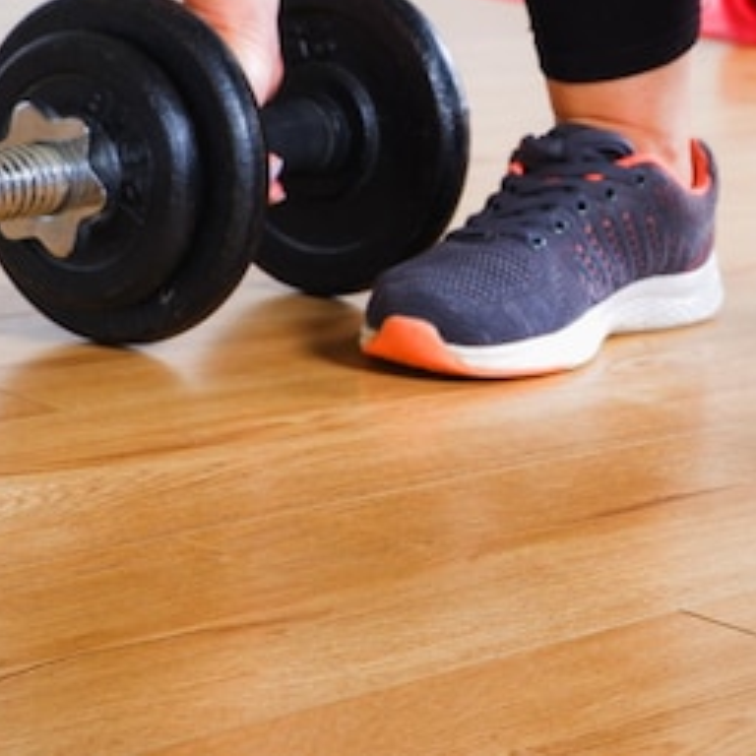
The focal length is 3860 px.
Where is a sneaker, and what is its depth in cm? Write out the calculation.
Location: (553, 264)
Endpoints: (364, 346), (713, 196)
Size in the image = √((713 - 364)² + (346 - 196)²) = 380 px
Actual size ≈ 21.9 cm
Distance = focal length · actual size / size in the image = 3860 · 21.9 / 380 = 222.5 cm
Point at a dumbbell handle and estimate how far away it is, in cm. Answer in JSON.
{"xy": [75, 181], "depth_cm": 214.4}
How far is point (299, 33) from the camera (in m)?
2.337
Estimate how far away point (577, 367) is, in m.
2.217
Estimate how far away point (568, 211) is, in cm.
223.9
